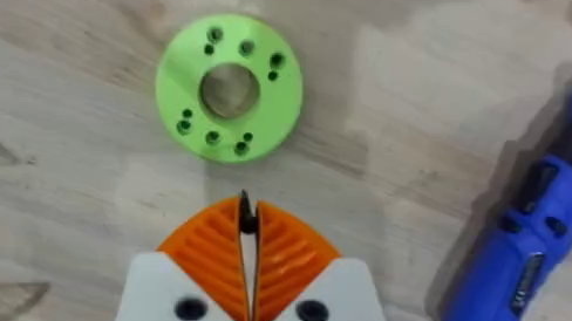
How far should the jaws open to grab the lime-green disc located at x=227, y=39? Roughly 86 millimetres.
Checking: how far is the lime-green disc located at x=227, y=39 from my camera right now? The lime-green disc located at x=227, y=39 sits about 241 millimetres away.
